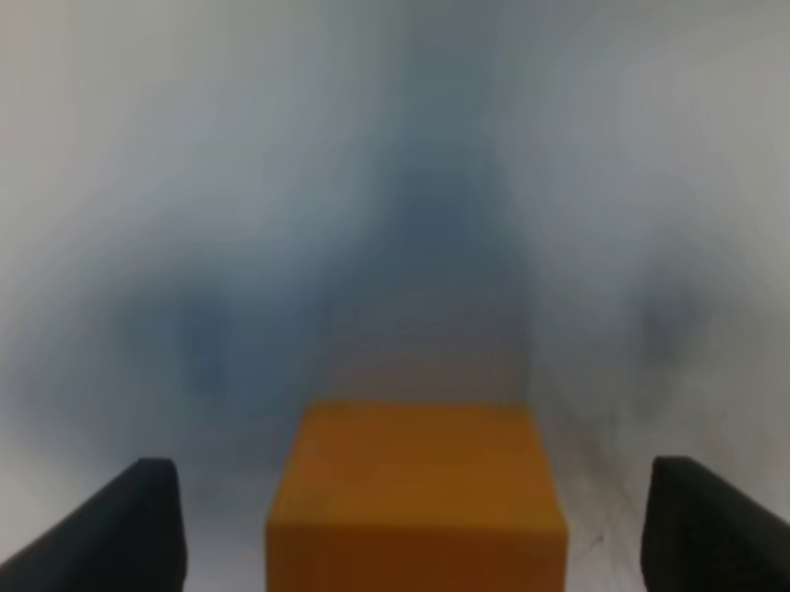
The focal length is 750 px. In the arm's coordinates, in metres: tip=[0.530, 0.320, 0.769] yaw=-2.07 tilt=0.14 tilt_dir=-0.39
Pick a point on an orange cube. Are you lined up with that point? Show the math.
Orange cube: pixel (419, 495)
Spot straight below the gripper: (422, 482)
Error right in the image: about -0.001 m
Error up in the image: about 0.006 m
Image right, in the arm's axes = (cos(yaw), sin(yaw)) = (cos(-2.07), sin(-2.07)) = (-0.479, -0.878)
Image up, in the arm's axes = (-sin(yaw), cos(yaw)) = (0.878, -0.479)
Move = error right * image right + error up * image up = -0.001 * (-0.479, -0.878) + 0.006 * (0.878, -0.479) = (0.006, -0.002) m
Target = tip + move = (0.530, 0.320) + (0.006, -0.002) = (0.536, 0.318) m
Length of the move = sqrt(0.006^2 + (-0.002)^2) = 0.006 m
Lined up (within 0.02 m)? 0.006 < 0.02, so yes
